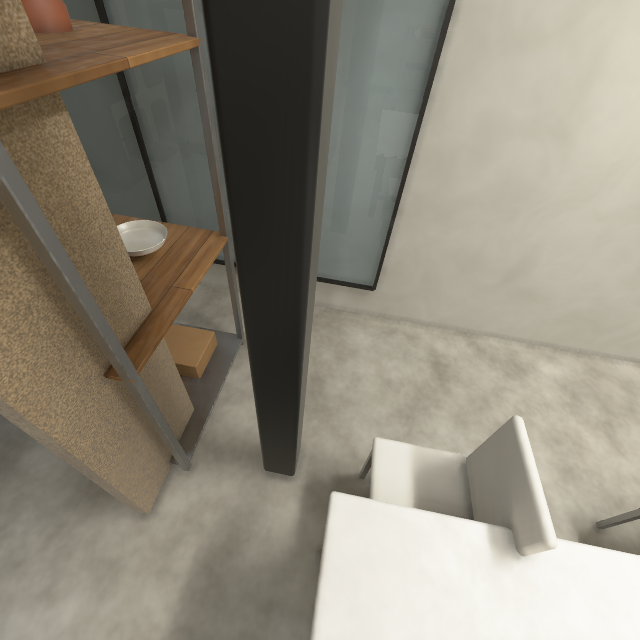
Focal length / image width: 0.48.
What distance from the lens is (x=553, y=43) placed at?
1.376m

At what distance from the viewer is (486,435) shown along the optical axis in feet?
6.745

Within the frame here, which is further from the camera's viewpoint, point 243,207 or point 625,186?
point 625,186

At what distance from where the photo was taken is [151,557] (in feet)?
4.939

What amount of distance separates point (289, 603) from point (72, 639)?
0.876 m

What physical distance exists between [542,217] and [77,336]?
2.328 metres

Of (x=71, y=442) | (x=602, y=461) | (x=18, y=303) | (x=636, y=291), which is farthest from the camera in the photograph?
(x=636, y=291)

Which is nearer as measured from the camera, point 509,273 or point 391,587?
point 391,587

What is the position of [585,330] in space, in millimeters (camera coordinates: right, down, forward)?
(2004, 79, 2440)

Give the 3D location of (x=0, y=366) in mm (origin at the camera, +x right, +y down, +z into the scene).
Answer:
(-745, 108, 753)

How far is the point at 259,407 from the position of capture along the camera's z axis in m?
1.254

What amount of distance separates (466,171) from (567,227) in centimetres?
72.2

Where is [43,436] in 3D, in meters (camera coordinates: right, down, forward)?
(-0.801, 0.337, 0.936)

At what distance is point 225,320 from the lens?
8.319 ft

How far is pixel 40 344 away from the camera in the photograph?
84.6 centimetres

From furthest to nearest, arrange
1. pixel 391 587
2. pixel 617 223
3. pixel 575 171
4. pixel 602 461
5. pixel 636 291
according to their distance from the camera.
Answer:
1. pixel 636 291
2. pixel 602 461
3. pixel 617 223
4. pixel 575 171
5. pixel 391 587

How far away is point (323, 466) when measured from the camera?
184.6 centimetres

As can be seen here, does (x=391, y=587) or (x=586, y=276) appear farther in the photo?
(x=586, y=276)

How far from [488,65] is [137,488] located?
2481mm

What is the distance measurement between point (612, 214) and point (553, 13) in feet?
3.553

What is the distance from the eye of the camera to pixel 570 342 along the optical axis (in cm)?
255.0

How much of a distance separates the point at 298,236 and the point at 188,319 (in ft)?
6.860

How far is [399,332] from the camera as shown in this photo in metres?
2.599
